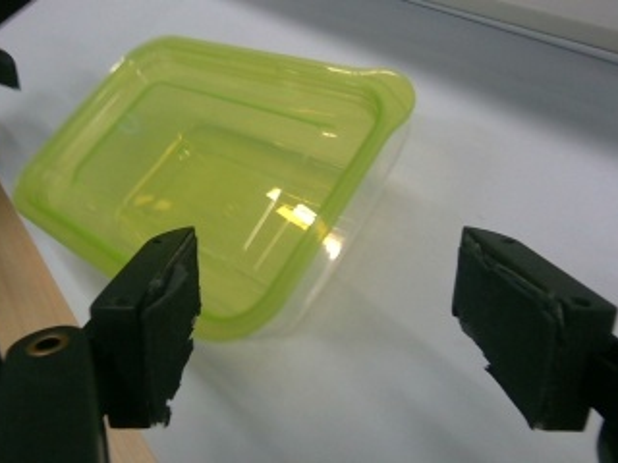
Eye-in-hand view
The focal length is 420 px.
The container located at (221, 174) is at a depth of 22.2 cm.
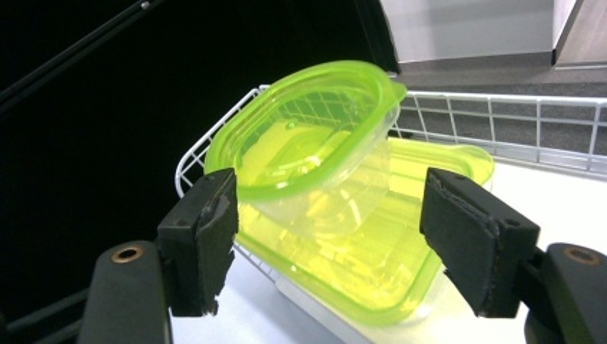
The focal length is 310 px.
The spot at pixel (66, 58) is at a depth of 89.6 cm.
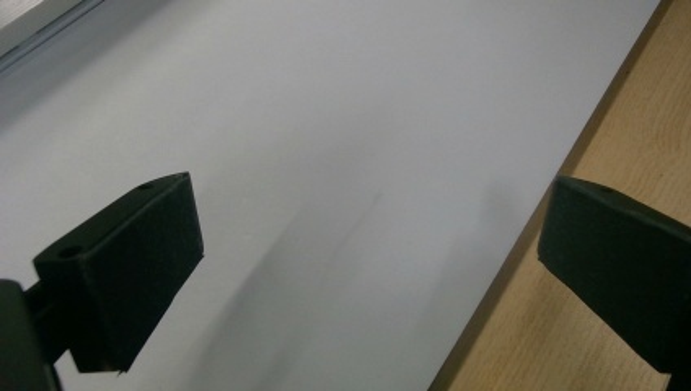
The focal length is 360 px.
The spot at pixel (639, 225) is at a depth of 6.4 cm.
